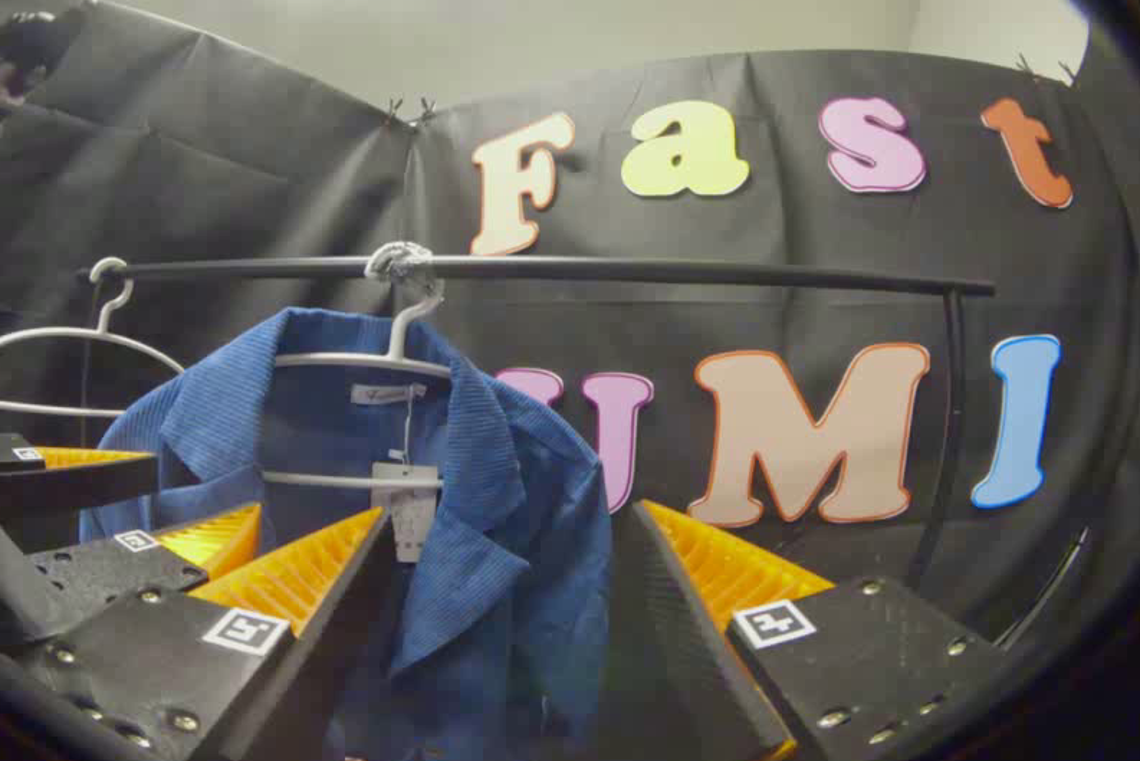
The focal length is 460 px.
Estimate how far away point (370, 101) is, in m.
1.244
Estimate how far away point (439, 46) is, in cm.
118.2
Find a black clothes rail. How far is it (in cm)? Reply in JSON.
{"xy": [567, 269], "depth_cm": 31.3}
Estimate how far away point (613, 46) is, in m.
0.965
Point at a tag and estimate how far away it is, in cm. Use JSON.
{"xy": [368, 394], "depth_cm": 30.4}
